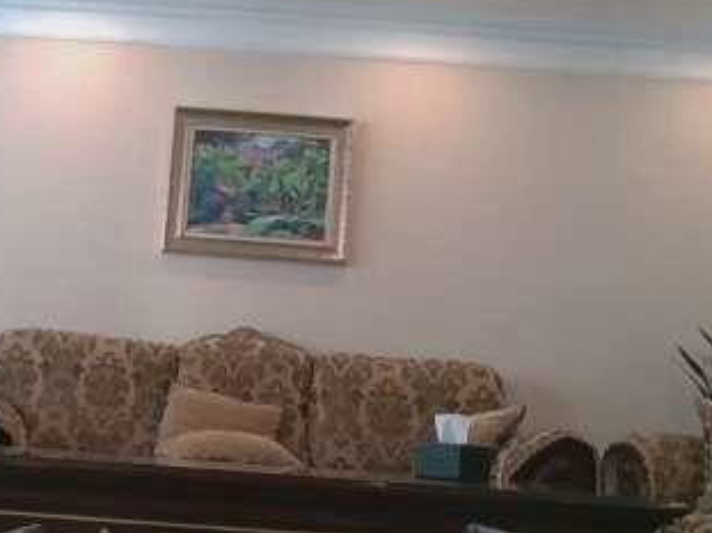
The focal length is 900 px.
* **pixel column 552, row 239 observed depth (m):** 4.1
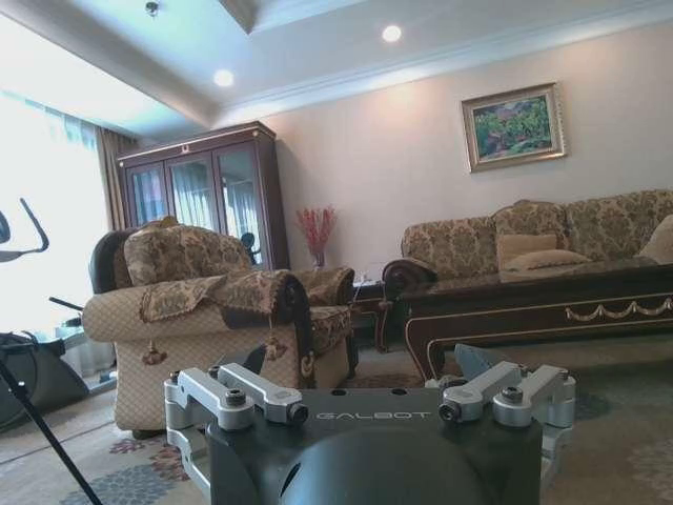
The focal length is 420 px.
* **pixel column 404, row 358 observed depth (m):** 2.8
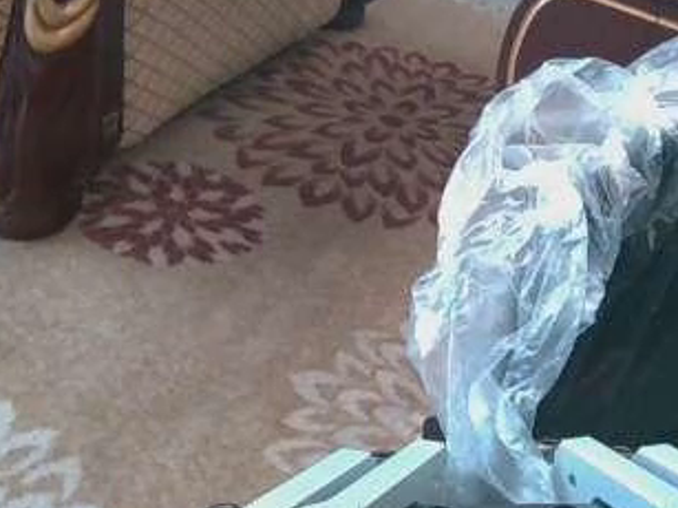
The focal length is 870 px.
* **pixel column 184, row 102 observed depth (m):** 1.2
